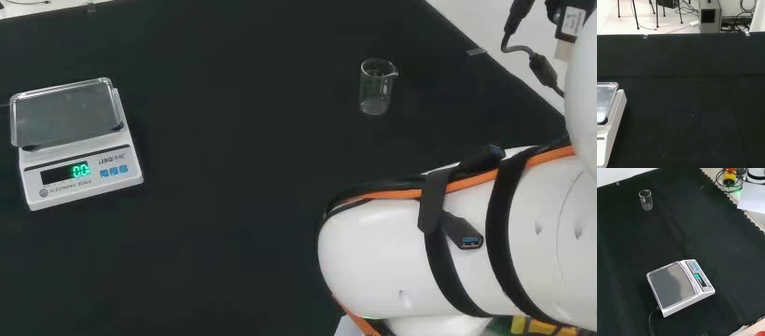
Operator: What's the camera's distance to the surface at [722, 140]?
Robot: 584 mm
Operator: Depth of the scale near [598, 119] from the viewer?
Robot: 565 mm
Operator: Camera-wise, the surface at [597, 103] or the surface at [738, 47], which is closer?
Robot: the surface at [597, 103]
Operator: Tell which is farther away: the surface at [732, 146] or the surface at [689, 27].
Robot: the surface at [689, 27]
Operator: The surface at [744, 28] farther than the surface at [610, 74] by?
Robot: 1697 mm
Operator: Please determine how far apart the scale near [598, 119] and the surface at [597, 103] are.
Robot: 57 mm
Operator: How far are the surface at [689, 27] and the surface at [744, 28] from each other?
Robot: 677 mm
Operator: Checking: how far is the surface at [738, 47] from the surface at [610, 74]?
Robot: 552 mm
